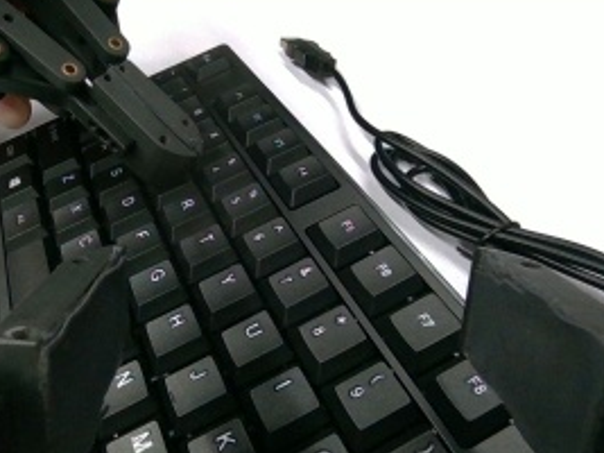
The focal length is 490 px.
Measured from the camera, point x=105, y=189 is 18 centimeters away.
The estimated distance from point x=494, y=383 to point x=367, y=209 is 8 centimeters.
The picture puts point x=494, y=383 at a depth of 9 centimeters.
